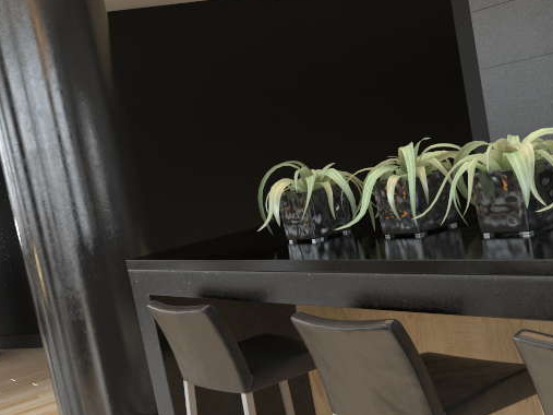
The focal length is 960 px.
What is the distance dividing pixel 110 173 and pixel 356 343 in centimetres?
246

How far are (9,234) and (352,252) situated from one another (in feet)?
20.5

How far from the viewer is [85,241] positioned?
424 centimetres

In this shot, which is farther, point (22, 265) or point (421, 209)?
point (22, 265)

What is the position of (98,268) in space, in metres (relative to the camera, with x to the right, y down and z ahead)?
(-0.80, 0.27, 4.27)

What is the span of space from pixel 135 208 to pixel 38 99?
69 centimetres

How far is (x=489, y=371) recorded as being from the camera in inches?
91.1

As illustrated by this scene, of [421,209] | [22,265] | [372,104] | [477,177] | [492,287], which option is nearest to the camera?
[492,287]

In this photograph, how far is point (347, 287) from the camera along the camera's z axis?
2.32 meters

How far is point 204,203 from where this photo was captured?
905 centimetres

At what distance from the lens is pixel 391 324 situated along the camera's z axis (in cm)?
205

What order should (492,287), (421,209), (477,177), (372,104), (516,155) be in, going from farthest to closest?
(372,104) > (421,209) > (477,177) > (516,155) > (492,287)

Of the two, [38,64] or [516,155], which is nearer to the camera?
[516,155]

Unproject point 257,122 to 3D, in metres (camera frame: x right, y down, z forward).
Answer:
(-0.18, -0.81, 9.43)

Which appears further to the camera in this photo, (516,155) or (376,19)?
(376,19)

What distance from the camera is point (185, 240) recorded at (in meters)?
8.92

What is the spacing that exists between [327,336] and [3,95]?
2486 millimetres

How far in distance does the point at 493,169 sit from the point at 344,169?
7750 millimetres

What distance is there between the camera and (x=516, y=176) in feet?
7.05

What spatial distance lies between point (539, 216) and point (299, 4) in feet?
25.8

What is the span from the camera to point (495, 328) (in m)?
2.76

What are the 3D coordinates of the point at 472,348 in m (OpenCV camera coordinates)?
(0.58, 0.42, 2.85)

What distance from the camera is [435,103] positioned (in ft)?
35.2
